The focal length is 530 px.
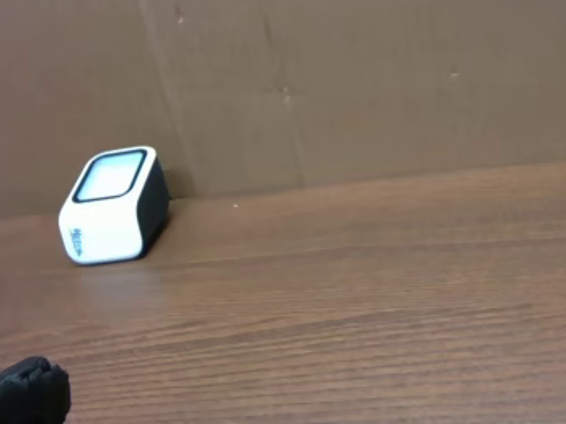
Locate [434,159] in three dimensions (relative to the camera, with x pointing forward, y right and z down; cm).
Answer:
(60.8, 18.0, -6.3)

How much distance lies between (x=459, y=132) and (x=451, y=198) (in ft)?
0.289

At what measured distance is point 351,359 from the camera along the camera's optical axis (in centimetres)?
37.1

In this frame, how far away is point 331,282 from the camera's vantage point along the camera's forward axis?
460mm

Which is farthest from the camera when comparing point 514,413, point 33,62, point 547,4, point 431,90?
point 33,62

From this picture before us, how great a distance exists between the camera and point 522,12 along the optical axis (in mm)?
512

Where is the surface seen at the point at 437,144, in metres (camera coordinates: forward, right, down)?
(0.600, 0.181, -0.079)

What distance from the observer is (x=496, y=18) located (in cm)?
52.1

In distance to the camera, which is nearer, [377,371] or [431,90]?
[377,371]

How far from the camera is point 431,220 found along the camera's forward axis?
51.5cm

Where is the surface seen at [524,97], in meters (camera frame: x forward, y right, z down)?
(0.549, 0.264, -0.126)

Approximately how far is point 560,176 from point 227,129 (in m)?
0.389

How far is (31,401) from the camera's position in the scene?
92 mm

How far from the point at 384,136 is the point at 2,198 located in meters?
0.570

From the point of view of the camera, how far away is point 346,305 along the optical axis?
0.427 meters

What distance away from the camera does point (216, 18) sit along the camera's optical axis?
0.599m

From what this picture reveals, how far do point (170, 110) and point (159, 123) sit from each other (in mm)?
26

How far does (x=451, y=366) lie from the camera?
1.120 ft

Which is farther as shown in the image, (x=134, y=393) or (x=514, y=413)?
(x=134, y=393)

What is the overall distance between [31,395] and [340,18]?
53.9 cm

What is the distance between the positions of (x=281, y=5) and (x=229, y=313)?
335mm

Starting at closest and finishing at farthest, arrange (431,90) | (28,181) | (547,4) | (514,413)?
(514,413), (547,4), (431,90), (28,181)

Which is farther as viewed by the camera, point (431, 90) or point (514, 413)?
point (431, 90)
